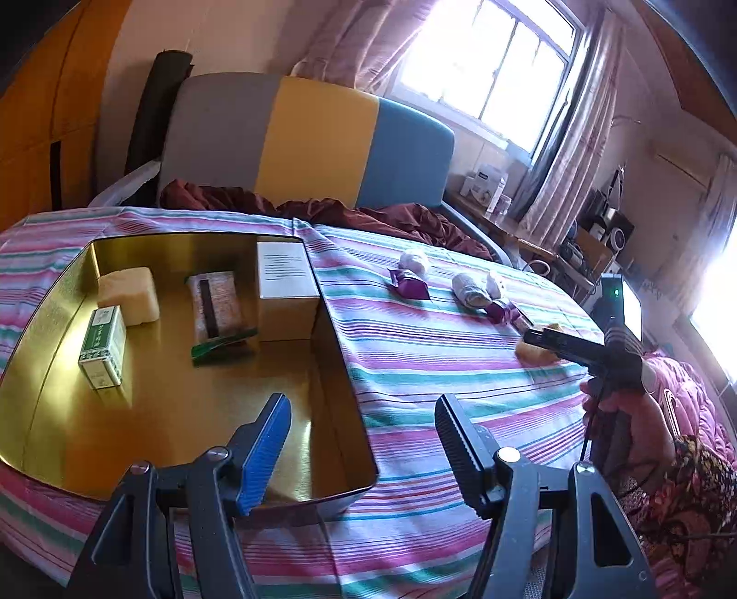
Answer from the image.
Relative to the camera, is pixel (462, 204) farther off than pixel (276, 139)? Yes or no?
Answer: yes
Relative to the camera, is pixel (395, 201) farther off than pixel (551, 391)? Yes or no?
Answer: yes
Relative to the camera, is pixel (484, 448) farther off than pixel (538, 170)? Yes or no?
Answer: no
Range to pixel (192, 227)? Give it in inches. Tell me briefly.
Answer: From the viewpoint of this photo, pixel (192, 227) is 14.9 inches away.
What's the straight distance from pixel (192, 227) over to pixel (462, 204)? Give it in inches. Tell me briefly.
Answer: Measured in 3D, the distance from pixel (192, 227) to pixel (462, 204) is 49.3 inches.
